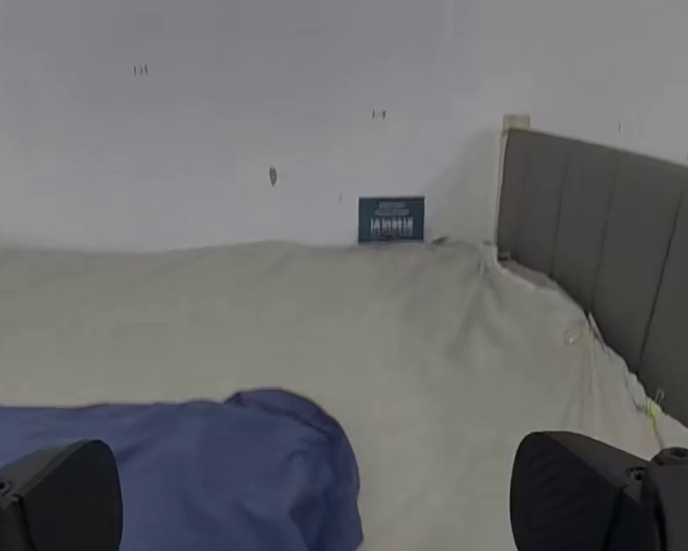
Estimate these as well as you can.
In this picture, how far from the camera is the spot at pixel (646, 30)? Measure in mm. Number only.
1099
The spot at pixel (218, 432) is how far from the camera? Measure in mm. Number only.
491
Tell me the distance from the camera to the spot at pixel (237, 287). Measure in mm. Number only.
930
Which is the more faraway one, the spot at pixel (324, 457) or the spot at pixel (549, 444)?
spot at pixel (324, 457)
What's the length of the vector from the spot at pixel (324, 457) to the spot at pixel (214, 429)? Measure in mm. Number only.
125
